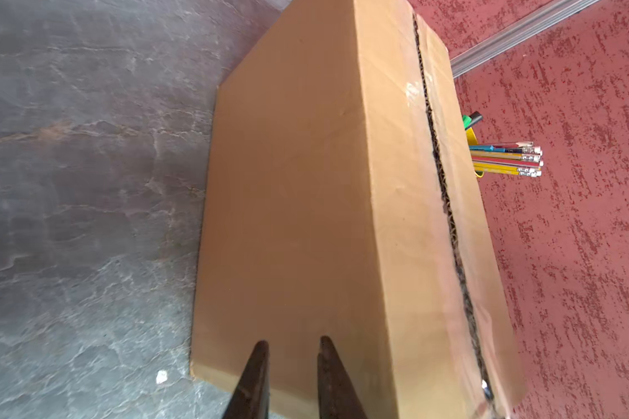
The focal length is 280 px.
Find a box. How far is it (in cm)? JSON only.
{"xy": [332, 248], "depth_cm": 11.5}
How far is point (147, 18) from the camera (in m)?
0.24
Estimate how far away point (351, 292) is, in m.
0.10
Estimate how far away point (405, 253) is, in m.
0.11
